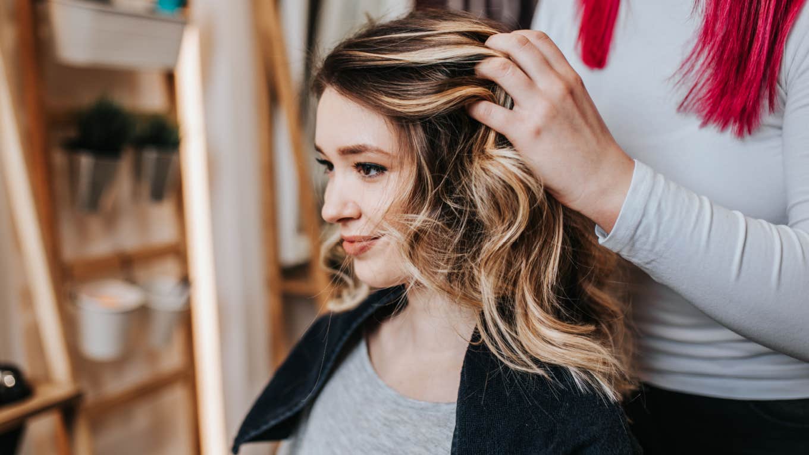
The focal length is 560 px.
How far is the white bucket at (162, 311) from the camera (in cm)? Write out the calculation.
Edges: (156, 276), (164, 346)
True size ≈ 19.5 cm
Size in the image = √((164 - 156)² + (346 - 276)²) = 70 px
Distance = focal length · true size / size in the image = 560 · 19.5 / 70 = 156.0 cm
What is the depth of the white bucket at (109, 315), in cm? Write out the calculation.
Edges: (109, 278), (109, 361)
True size ≈ 20.4 cm
Size in the image = 361 - 278 = 83 px
Distance = focal length · true size / size in the image = 560 · 20.4 / 83 = 137.6 cm
